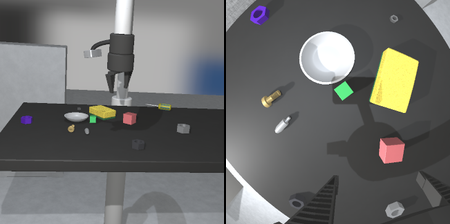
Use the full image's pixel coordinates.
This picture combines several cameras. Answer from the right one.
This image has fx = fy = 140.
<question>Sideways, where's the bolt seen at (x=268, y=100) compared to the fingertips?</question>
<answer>Left: 15.7 cm</answer>
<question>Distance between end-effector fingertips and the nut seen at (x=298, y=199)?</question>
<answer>20.9 cm</answer>
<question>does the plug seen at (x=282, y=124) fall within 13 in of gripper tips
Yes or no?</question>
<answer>Yes</answer>
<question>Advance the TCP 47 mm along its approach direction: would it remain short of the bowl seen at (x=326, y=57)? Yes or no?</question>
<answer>Yes</answer>
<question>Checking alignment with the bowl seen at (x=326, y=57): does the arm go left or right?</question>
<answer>Left</answer>
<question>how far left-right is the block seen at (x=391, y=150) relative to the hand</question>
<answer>Right: 3.9 cm</answer>
